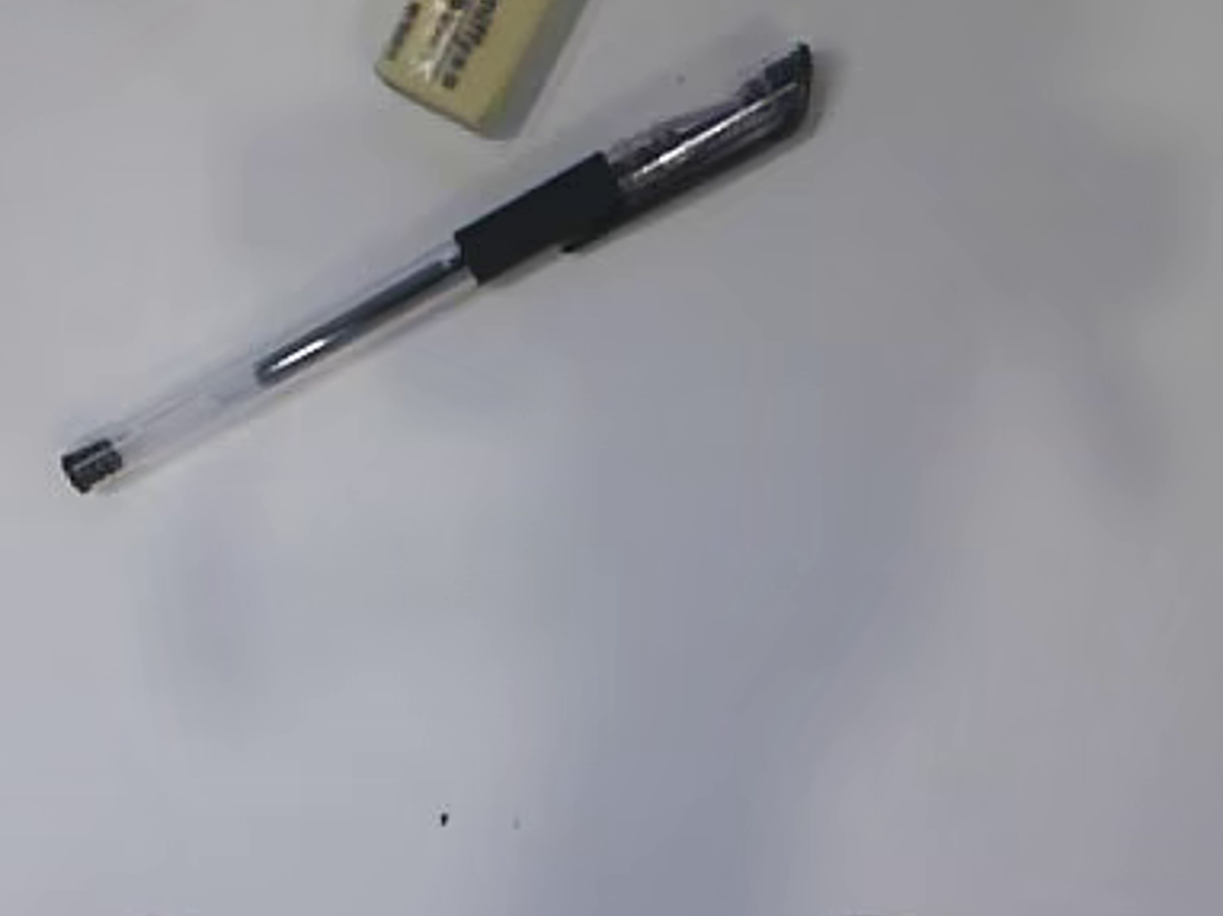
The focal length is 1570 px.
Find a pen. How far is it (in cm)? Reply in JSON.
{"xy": [657, 164], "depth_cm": 27.2}
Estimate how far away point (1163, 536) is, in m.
0.272
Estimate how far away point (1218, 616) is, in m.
0.271
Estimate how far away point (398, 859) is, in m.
0.292
